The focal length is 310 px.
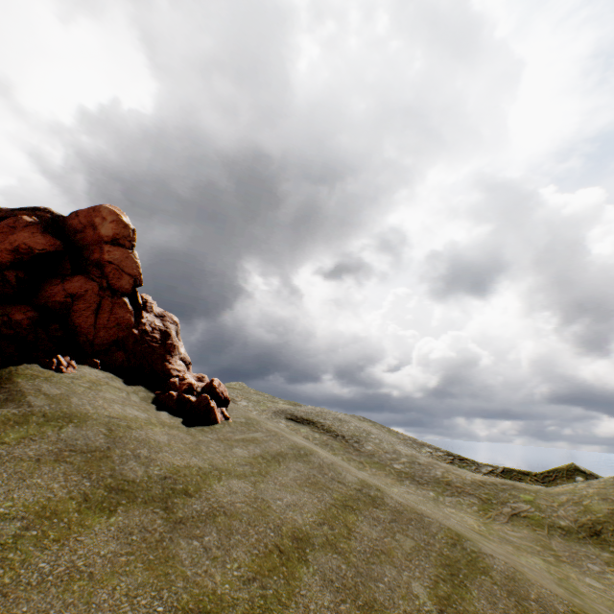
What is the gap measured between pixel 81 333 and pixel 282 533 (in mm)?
12098

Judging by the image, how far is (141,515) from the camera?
6.57m

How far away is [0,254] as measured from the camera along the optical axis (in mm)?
12922

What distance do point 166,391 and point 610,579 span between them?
23.1 meters

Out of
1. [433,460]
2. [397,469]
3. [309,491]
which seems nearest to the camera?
[309,491]

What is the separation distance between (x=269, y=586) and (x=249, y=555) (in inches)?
30.1

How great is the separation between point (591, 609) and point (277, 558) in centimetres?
1023

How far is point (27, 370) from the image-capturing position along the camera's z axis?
1048 cm

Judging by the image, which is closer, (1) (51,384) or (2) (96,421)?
(2) (96,421)

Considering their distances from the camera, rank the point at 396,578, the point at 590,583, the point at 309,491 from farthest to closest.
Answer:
the point at 590,583 > the point at 309,491 > the point at 396,578

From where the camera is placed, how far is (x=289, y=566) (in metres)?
6.75

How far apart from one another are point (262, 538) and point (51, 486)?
184 inches

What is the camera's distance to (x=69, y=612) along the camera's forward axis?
4410 mm

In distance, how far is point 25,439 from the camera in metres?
7.34

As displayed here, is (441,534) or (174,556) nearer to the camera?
(174,556)

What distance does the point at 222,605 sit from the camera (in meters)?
5.36

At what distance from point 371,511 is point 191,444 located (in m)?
6.31

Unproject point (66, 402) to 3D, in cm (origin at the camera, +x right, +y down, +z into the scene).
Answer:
(-746, 296, 952)

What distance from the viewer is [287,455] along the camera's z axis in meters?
12.2

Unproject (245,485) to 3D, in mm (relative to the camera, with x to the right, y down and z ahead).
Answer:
(-1833, 5300, 9094)

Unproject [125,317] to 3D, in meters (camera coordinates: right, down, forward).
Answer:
(-9.09, 0.50, 15.35)

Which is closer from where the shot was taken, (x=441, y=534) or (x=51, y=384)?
(x=441, y=534)

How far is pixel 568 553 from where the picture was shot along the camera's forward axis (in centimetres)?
1703
